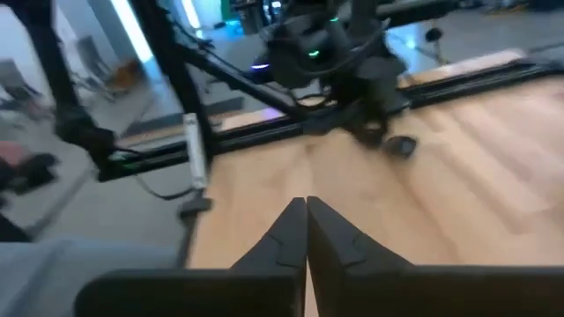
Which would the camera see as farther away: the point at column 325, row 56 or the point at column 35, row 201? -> The point at column 35, row 201.
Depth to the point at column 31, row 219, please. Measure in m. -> 2.07 meters.
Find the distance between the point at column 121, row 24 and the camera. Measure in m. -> 4.32 meters.
